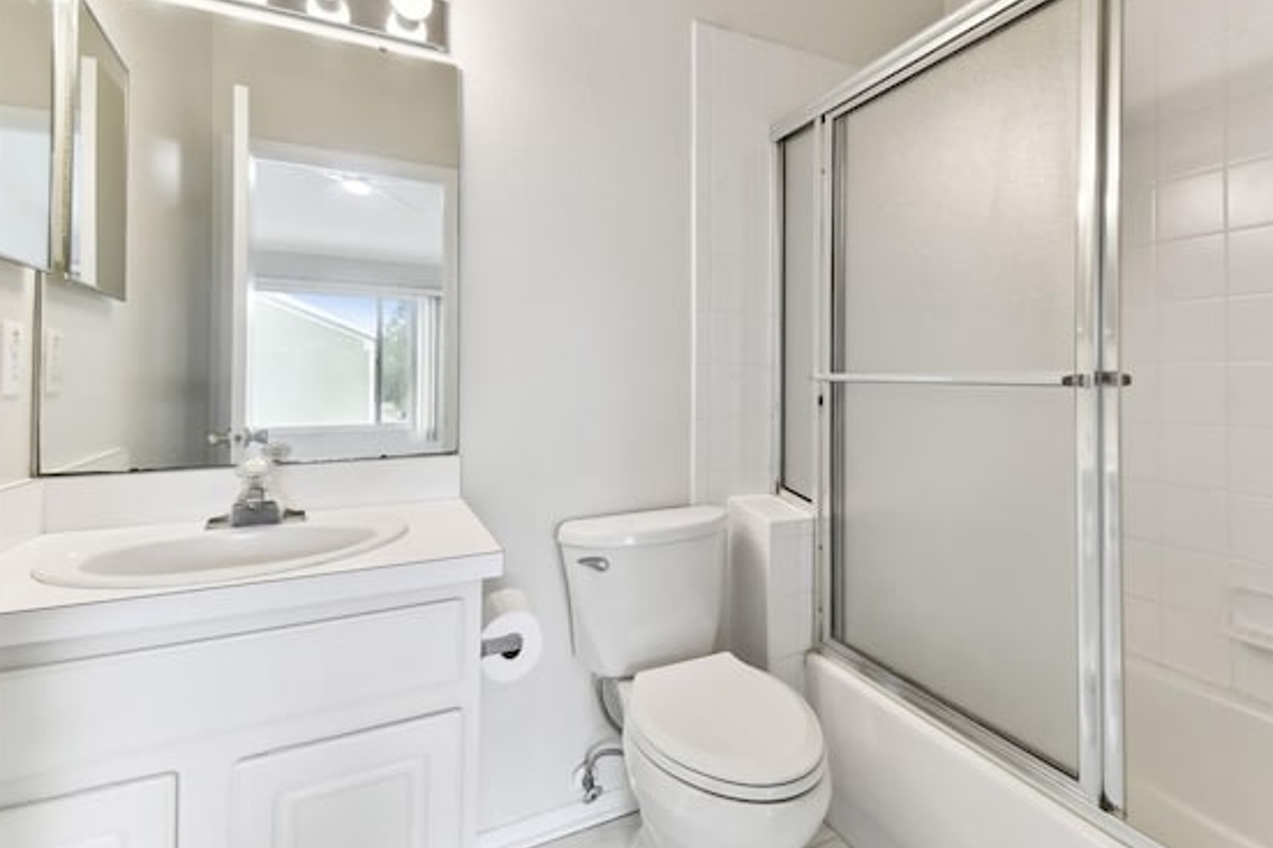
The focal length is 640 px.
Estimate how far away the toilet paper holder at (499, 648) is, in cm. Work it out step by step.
Edge pixels: (480, 645), (522, 646)
Physical size: about 8.6 cm
Size in the image = sqrt((522 - 480)^2 + (646 - 645)^2) = 42 px
Distance = focal length * physical size / size in the image = 640 * 8.6 / 42 = 131.0 cm
